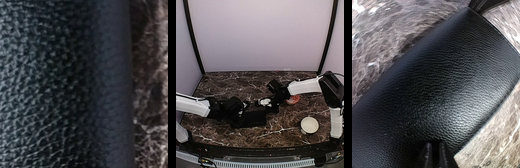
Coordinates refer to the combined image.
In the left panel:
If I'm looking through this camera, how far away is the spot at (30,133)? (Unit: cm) ~6.6 centimeters
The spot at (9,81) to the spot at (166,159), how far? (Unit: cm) ~6.9 centimeters
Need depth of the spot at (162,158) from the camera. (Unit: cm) ~10.0 centimeters
